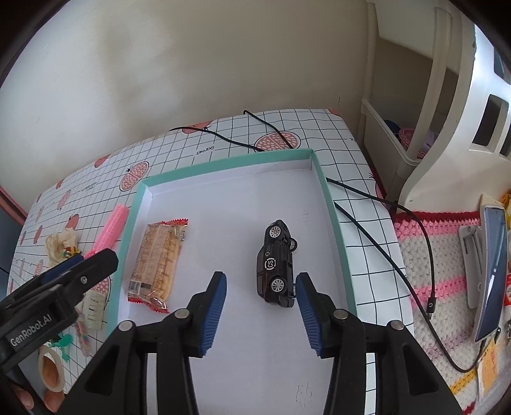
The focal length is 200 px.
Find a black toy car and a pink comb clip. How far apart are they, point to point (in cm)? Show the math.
Black toy car: at (275, 282), depth ≈ 13.9 cm
Pink comb clip: at (116, 222), depth ≈ 22.3 cm
Gap across the image ≈ 21.8 cm
Depth gap = 22.3 − 13.9 = 8.4 cm
Distance = √(gap across the image² + depth gap²) = √(21.8² + 8.4²) = 23.4 cm
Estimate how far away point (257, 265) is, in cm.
16.1
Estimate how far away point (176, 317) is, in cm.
7.2
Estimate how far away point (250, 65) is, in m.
0.296
